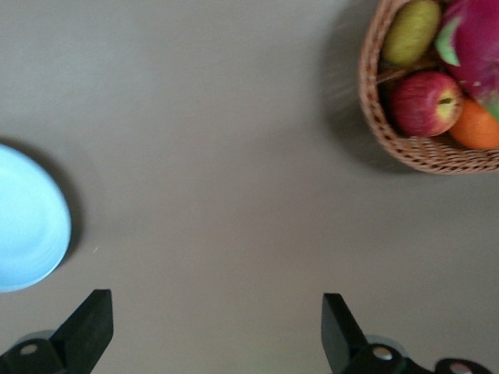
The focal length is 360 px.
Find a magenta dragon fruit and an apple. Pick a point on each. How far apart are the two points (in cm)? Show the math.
Magenta dragon fruit: pixel (482, 41), depth ≈ 32.8 cm
Apple: pixel (425, 101), depth ≈ 36.0 cm
Difference across the image ≈ 6.1 cm
Depth difference = 36.0 - 32.8 = 3.2 cm
Total distance = sqrt(difference across the image^2 + depth difference^2) = sqrt(6.1^2 + 3.2^2) = 6.9 cm
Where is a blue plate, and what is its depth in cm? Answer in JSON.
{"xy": [7, 222], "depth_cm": 45.0}
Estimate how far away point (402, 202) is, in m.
0.483
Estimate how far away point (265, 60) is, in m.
0.415
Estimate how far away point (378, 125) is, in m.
0.382
